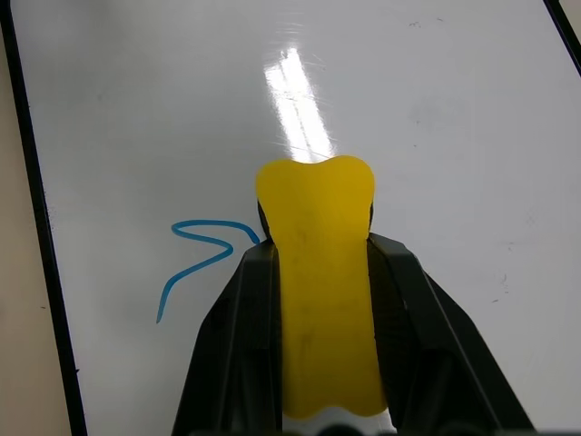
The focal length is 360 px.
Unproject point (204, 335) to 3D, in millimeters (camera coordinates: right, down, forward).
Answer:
(-14, 21, 64)

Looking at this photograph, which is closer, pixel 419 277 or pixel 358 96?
pixel 419 277

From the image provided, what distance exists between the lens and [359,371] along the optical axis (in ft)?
0.251

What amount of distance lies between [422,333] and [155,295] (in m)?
0.101

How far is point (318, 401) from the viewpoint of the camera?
7.5 cm

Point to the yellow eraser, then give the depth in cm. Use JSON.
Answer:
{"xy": [320, 272], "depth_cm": 8.6}

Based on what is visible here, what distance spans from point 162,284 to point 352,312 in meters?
0.079

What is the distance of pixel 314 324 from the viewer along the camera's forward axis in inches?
3.23

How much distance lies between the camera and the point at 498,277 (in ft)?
0.448

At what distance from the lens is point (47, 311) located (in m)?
0.130

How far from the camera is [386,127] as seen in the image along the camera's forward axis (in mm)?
149

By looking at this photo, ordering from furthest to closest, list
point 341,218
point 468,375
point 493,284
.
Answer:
1. point 493,284
2. point 341,218
3. point 468,375

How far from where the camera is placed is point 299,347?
0.080 metres

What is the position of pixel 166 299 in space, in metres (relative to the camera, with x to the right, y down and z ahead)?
(-0.044, 0.030, 0.131)

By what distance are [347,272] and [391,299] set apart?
0.053ft

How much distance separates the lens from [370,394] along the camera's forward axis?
76 mm

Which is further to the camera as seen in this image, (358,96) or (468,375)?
(358,96)
